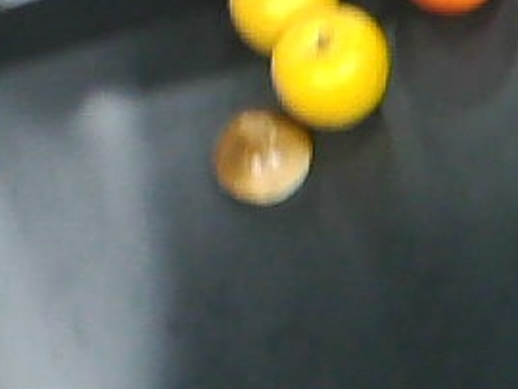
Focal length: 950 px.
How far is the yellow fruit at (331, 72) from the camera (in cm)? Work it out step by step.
True size ~ 8.1 cm
Edge pixels: (318, 10), (344, 128)
Size in pixels = sqrt((344 - 318)**2 + (128 - 10)**2) = 121 px
Distance from the camera = focal length * true size / size in pixels = 950 * 8.1 / 121 = 63.6 cm
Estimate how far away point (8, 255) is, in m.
0.665
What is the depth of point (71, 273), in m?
0.646
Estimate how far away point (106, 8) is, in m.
0.759
